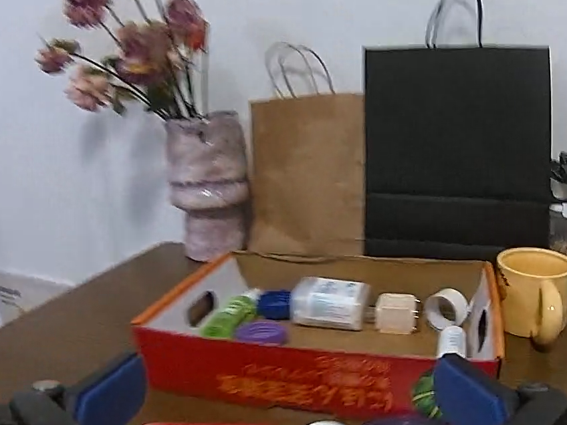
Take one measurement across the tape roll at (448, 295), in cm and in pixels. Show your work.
True size ≈ 5.2 cm
Edges: (424, 315), (468, 302)
Size in pixels = √((468 − 424)² + (315 − 302)²) = 46 px
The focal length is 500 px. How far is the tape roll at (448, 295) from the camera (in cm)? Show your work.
Depth = focal length × true size ÷ size in pixels = 500 × 5.2 ÷ 46 = 56.5 cm
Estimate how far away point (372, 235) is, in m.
0.698
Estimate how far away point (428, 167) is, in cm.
63.8
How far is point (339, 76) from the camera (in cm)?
76.0
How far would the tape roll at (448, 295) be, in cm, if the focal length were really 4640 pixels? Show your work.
Depth = focal length × true size ÷ size in pixels = 4640 × 5.2 ÷ 46 = 524.5 cm
